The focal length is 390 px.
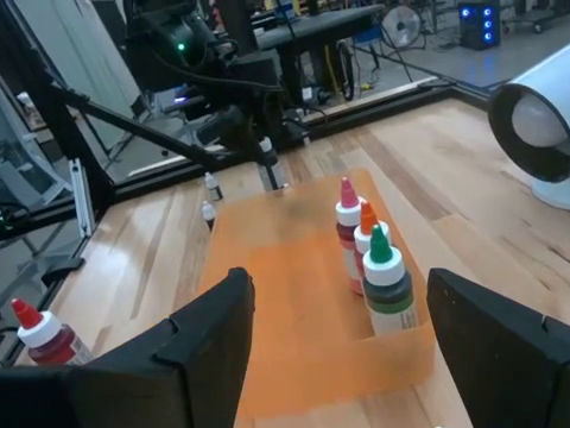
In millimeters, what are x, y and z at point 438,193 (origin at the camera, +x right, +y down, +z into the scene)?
(198, -27, 487)

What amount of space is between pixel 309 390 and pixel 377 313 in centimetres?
7.6

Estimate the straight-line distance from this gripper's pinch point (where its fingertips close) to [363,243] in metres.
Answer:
0.18

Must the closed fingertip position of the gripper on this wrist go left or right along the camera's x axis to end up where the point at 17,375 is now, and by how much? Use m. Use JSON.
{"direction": "left", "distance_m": 0.041}

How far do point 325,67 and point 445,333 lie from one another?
2109 mm

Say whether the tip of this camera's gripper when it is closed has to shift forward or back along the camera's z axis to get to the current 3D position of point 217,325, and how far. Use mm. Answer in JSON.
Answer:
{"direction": "back", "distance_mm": 34}

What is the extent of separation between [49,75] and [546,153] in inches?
29.14

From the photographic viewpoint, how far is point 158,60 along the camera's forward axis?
0.42 m

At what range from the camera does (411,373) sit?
273mm

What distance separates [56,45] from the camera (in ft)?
13.54

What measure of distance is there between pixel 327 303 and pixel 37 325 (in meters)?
0.25

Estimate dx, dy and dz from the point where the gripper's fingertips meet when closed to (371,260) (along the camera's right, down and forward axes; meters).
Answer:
(0.044, 0.013, 0.158)

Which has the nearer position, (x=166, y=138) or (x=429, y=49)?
(x=166, y=138)

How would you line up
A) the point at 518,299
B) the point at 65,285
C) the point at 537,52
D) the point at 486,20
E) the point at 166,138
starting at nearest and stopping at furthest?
the point at 518,299 < the point at 65,285 < the point at 166,138 < the point at 537,52 < the point at 486,20

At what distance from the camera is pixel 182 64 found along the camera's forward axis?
41.7 cm

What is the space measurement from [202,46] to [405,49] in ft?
16.12

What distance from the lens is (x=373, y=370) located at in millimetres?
267

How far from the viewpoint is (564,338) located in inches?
2.49

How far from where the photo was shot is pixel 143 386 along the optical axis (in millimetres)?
49

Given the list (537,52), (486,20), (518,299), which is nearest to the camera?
(518,299)

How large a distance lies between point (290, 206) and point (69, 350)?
263mm

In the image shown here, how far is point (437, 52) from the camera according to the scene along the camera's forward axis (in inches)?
169.76

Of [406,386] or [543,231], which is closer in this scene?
[406,386]

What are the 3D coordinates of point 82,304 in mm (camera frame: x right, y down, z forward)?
(-259, 117, 507)

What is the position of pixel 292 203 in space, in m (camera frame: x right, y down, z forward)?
(0.010, -0.012, 0.467)

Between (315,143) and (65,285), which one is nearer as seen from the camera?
(65,285)

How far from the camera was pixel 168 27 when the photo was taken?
411mm
